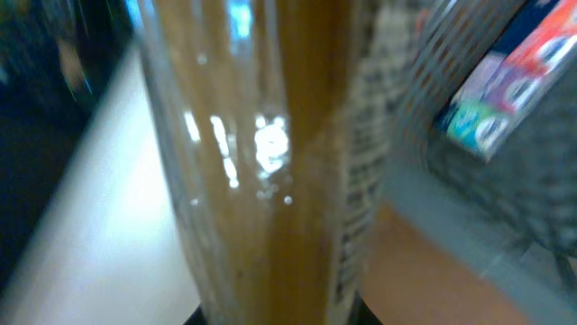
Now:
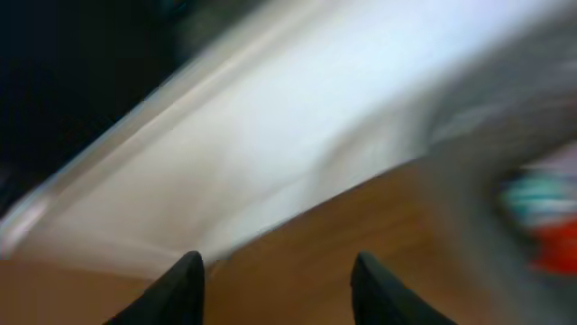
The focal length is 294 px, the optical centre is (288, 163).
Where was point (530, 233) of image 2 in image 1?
[489, 154]
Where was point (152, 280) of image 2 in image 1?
out of view
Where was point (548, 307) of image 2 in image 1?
[530, 216]
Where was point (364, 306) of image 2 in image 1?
on the gripper
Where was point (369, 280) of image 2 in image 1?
on the gripper
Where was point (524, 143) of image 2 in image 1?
[450, 73]
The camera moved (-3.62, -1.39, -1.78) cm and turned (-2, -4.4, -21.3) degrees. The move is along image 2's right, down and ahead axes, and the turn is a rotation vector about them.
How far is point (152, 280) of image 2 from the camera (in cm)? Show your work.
In image 1: out of view, so can't triangulate
Depth by eye ≈ 72.5 cm
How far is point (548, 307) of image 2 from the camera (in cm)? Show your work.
In image 1: (530, 216)
Lens distortion: small
Corrected for the turn = (530, 216) rotated by (2, 4.4, 21.3) degrees = (530, 302)
Shift in x = 530 - 548 = -18 px
Pixels from centre = 530 - 288 = 242 px
Depth = (focal length * move right - pixels from centre * move ahead) / shift = (294 * (-3.62) - 242 * (-1.78)) / (-18) = (-1064.28 - (-430.76)) / (-18) = -633.52 / (-18) = 35.2 cm
